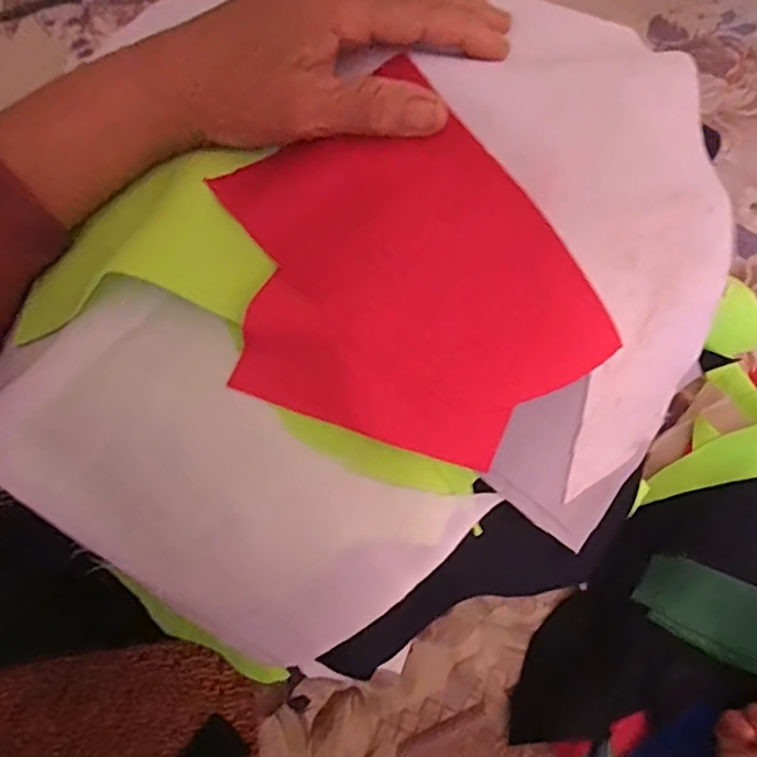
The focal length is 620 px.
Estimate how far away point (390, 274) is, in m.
0.23
